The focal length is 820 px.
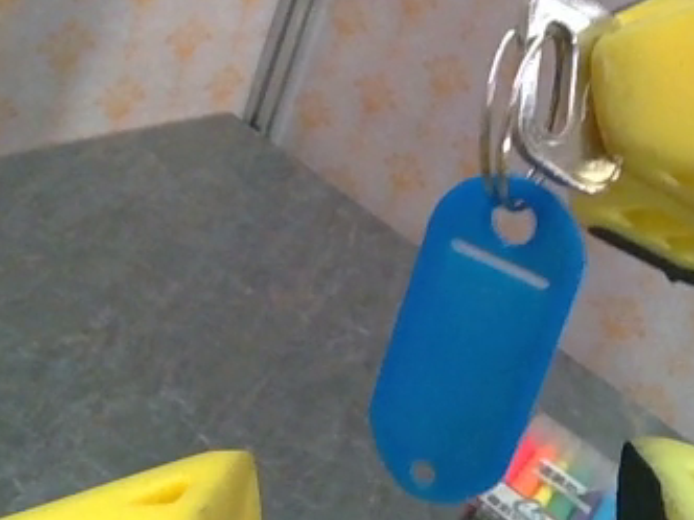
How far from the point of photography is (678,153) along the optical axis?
9.9 cm

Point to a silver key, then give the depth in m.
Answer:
(559, 99), 0.100 m

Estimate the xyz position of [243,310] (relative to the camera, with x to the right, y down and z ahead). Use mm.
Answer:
(-83, 40, 695)

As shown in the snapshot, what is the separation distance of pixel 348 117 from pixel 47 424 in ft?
1.722

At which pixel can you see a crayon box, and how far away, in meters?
[554, 506], 0.600 meters

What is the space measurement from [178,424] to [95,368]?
0.072 meters

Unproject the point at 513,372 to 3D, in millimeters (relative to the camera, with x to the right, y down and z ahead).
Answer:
(21, 14, 101)

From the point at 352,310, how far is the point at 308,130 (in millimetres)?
326

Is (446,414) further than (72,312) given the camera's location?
No

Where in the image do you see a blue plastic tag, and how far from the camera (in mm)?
(473, 341), 103 mm

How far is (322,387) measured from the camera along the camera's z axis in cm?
65.0

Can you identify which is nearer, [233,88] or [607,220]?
[607,220]

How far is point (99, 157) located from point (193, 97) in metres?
0.155

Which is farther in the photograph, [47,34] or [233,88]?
[233,88]

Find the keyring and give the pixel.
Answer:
(506, 109)

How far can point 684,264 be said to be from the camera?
0.446 ft

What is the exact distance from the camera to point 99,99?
820mm

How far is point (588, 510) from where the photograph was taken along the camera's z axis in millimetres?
606

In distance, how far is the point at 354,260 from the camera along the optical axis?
2.662ft

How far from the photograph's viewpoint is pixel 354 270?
794 mm

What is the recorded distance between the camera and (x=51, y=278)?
652 mm
